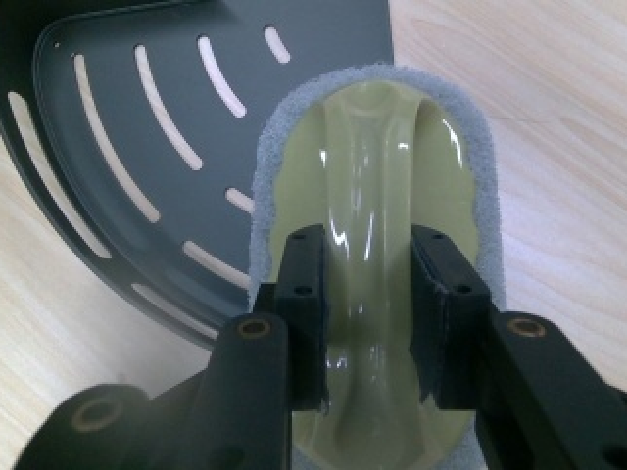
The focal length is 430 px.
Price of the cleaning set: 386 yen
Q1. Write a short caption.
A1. A gripper holds a scrubbing sponge by its handle next to a dark slotted tray.

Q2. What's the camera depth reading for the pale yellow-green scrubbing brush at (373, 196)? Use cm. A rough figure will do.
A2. 10 cm

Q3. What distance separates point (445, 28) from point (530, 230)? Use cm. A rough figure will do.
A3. 12 cm

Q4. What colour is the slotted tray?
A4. The slotted tray is dark grey.

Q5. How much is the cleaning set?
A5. 386 yen

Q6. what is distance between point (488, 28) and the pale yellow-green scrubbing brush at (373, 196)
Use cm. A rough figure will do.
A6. 19 cm

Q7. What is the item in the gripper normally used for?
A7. It is normally used for scrubbing and cleaning surfaces.

